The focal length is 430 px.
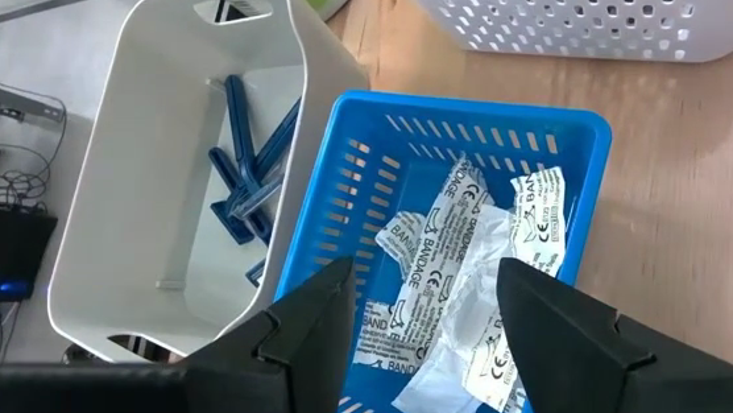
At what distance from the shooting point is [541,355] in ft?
0.266

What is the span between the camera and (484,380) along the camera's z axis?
0.153m

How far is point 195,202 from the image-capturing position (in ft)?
1.004

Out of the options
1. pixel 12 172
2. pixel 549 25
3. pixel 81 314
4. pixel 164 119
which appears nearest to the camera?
pixel 549 25

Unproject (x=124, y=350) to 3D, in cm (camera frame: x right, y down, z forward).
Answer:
(-11.8, 7.0, 21.3)

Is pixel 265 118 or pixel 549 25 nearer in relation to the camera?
pixel 549 25

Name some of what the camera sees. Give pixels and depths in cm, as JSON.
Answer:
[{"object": "blue tray", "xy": [360, 166], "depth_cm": 20.4}, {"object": "white tray", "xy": [150, 126], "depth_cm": 28.2}]

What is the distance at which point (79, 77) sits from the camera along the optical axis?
2.447 metres

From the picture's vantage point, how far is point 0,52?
317.8 cm

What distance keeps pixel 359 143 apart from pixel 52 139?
2893 mm

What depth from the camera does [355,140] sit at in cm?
19.7

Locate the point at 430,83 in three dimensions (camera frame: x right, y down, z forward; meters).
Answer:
(0.035, -0.067, 0.234)

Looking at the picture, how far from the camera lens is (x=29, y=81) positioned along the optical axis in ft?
9.230

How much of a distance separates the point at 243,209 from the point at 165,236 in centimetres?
7.7

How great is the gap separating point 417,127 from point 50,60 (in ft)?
10.831

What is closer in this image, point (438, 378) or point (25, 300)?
point (438, 378)

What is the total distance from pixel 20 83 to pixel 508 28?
11.888 feet

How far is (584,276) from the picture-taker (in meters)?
0.173
